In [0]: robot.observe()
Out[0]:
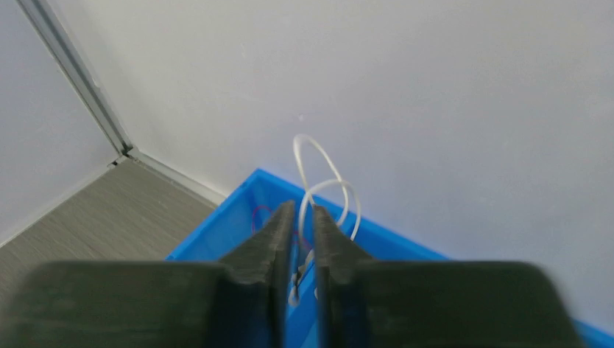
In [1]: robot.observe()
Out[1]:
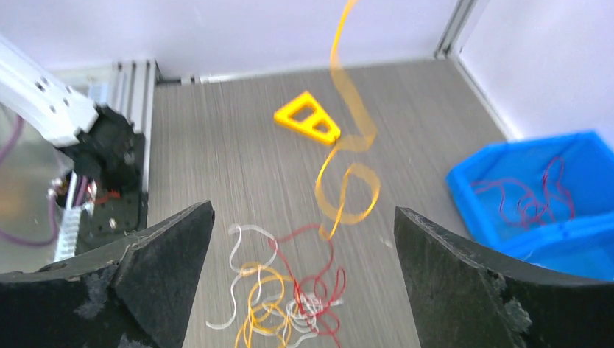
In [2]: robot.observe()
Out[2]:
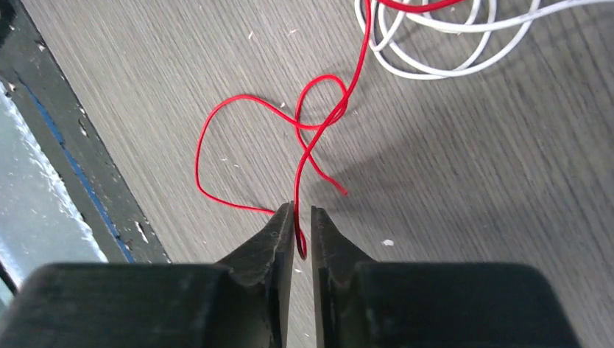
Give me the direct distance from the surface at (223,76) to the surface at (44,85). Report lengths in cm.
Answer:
20.6
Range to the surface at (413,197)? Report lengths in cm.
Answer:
13.3
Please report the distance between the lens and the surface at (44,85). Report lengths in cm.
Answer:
26.6
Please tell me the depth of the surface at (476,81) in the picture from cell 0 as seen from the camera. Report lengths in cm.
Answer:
21.8
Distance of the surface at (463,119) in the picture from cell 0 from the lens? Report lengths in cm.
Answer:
24.1
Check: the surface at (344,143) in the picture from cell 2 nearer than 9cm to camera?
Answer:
No
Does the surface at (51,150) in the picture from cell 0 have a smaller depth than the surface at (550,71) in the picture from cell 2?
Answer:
No
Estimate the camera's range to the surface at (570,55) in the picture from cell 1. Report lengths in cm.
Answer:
54.1
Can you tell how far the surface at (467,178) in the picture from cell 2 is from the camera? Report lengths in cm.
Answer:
11.9
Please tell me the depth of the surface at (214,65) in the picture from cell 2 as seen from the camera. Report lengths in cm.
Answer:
16.5
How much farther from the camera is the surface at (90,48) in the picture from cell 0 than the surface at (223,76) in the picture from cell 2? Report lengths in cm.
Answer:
34.8
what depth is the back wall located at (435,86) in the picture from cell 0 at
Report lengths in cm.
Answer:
23.7
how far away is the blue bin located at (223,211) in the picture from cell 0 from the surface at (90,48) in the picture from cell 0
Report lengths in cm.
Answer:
36.1
